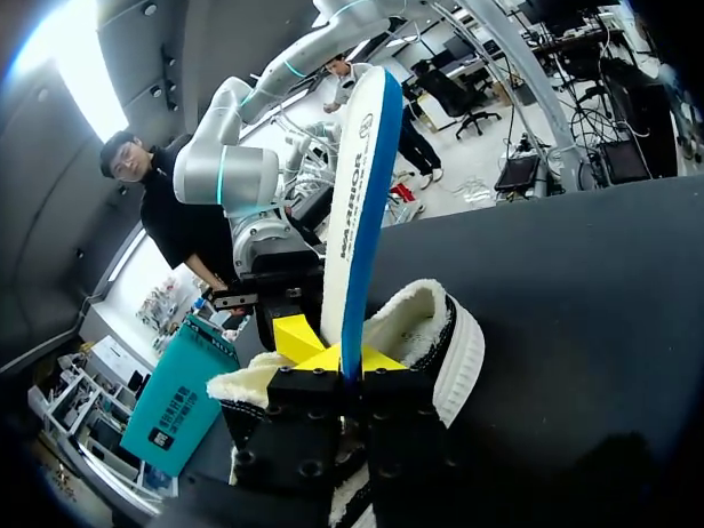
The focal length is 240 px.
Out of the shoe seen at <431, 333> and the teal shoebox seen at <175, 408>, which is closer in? the shoe
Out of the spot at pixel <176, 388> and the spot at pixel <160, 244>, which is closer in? the spot at pixel <176, 388>
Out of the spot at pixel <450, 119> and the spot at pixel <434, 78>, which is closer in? the spot at pixel <434, 78>
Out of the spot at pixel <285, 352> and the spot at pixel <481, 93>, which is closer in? the spot at pixel <285, 352>
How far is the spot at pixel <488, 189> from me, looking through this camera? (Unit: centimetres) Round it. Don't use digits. one hundred fifty-three centimetres
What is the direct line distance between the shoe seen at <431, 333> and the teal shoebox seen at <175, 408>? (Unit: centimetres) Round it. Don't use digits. forty-six centimetres
